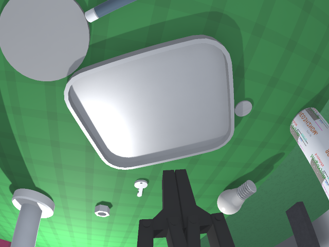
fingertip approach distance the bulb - 3.0 in
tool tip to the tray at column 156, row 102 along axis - 4.0 in
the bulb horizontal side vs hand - right
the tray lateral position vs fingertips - 0.1 in left
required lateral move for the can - right
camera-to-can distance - 7.0 in
